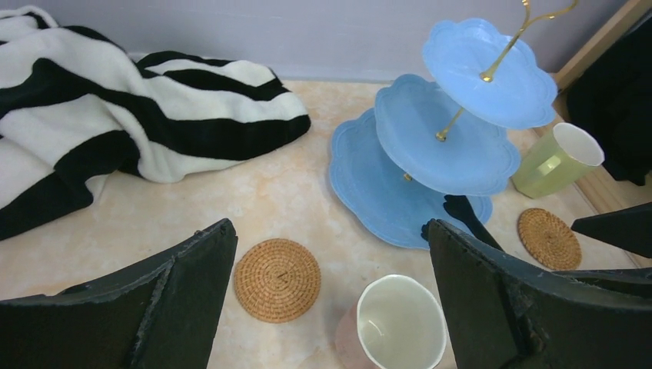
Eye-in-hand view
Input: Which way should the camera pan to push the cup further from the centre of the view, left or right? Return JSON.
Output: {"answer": "left"}
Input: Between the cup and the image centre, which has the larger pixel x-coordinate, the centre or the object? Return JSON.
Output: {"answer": "the object"}
